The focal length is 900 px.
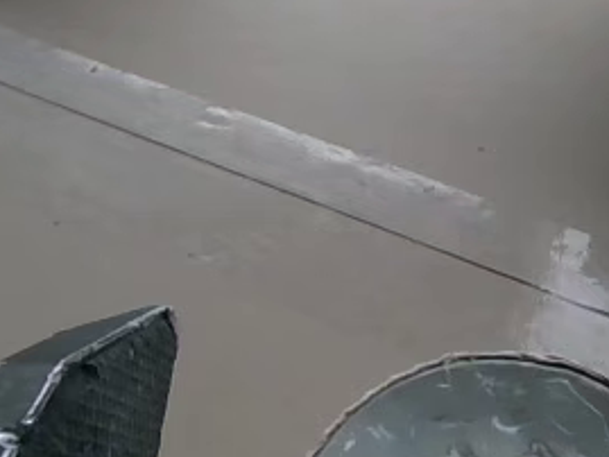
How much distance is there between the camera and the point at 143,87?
27.5cm

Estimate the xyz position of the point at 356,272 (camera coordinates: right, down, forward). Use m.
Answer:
(0.014, 0.011, 0.228)

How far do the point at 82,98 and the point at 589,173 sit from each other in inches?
5.88

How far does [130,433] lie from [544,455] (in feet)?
0.166

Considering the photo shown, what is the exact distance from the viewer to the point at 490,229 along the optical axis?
0.238 metres

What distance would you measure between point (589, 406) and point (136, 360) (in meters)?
0.057

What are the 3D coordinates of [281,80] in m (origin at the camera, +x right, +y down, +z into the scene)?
(-0.006, -0.046, 0.279)

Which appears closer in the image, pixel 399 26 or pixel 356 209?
pixel 356 209

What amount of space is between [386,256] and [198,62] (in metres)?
0.095

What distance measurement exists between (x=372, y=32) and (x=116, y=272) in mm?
125

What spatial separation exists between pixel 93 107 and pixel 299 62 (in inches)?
2.54

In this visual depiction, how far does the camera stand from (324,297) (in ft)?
0.728

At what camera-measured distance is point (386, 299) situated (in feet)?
0.727

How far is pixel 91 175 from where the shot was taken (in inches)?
9.77

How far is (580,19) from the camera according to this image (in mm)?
306

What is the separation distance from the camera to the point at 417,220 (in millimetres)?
240

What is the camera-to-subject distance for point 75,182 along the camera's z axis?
247mm

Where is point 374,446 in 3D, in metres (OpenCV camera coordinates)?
(0.009, 0.027, 0.110)

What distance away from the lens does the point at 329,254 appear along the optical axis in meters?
0.231

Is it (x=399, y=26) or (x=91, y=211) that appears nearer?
(x=91, y=211)
